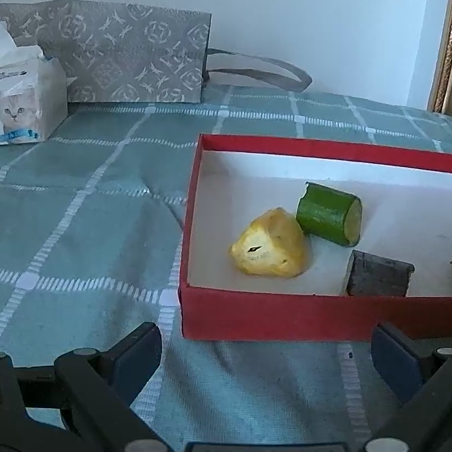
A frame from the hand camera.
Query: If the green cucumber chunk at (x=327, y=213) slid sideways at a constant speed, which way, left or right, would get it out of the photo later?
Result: Left
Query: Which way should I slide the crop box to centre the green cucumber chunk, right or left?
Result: Right
